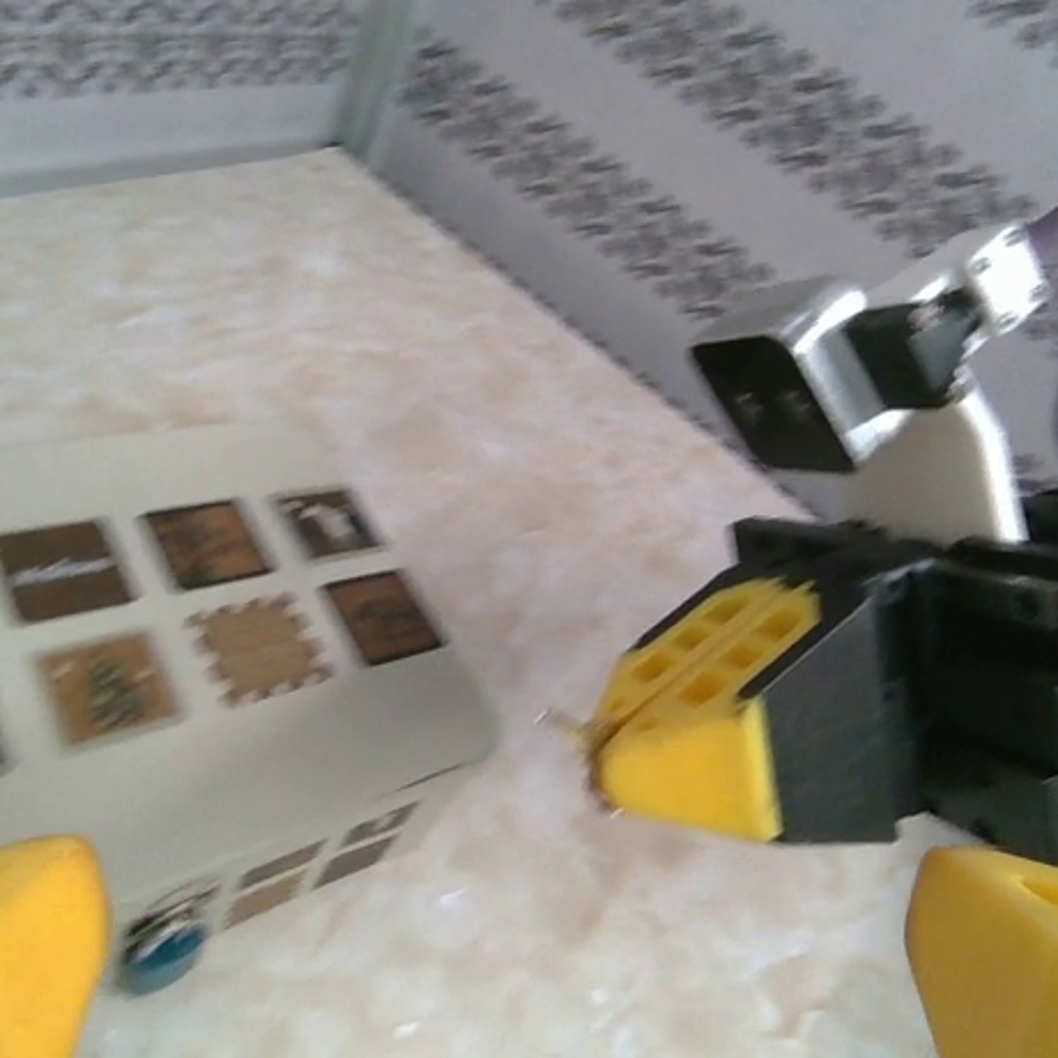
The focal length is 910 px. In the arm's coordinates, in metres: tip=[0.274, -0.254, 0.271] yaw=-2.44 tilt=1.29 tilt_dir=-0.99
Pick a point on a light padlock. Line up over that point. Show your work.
Light padlock: at (166, 948)
Going straight down, the gripper lands: below the picture
Gap right in the picture ≈ -0.025 m
Gap up in the picture ≈ 0.076 m
Picture right, in the arm's axes = (cos(yaw), sin(yaw)) = (cos(-2.44), sin(-2.44)) = (-0.764, -0.645)
Picture up, in the arm's axes = (-sin(yaw), cos(yaw)) = (0.645, -0.764)
Move = gap right × picture right + gap up × picture up = -0.025 × (-0.764, -0.645) + 0.076 × (0.645, -0.764) = (0.068, -0.042) m
Goal = tip + move = (0.274, -0.254) + (0.068, -0.042) = (0.342, -0.296) m
Length of the move = √(0.068² + (-0.042)²) = 0.080 m
Already lined up (within 0.02 m)? 0.080 ≥ 0.02, so no
